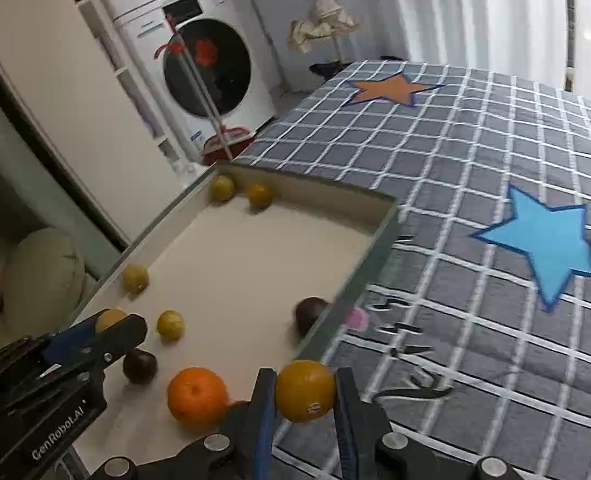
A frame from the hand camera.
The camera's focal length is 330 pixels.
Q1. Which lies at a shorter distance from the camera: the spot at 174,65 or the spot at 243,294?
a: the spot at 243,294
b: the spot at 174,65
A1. a

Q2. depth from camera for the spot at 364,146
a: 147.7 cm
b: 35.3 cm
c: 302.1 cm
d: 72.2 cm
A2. b

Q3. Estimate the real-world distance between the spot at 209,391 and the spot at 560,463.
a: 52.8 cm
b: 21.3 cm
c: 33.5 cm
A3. b

